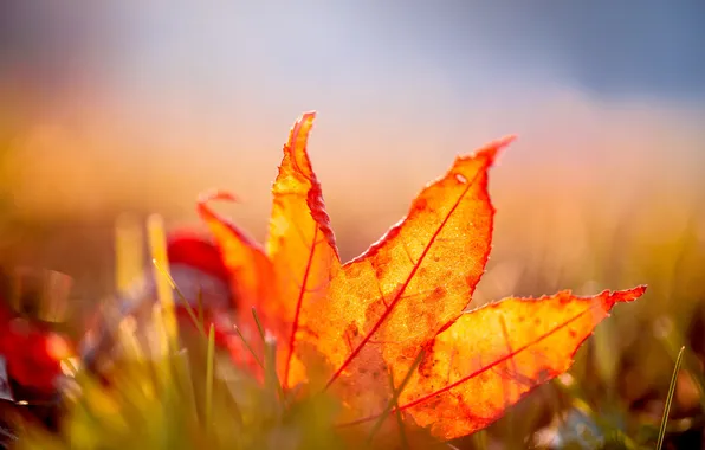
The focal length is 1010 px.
Seen from the camera, the grass blade near column 160, row 281 lies at a depth of 24.9 cm.
The range from the camera to the green grass blade near column 209, row 377 is 19.8 cm.
From where the picture was taken, the maple leaf near column 401, row 301 is about 20.6 cm away.
The distance separating the green grass blade near column 209, row 377 and the maple leaf near column 401, row 301 is roughly 4.1 cm.
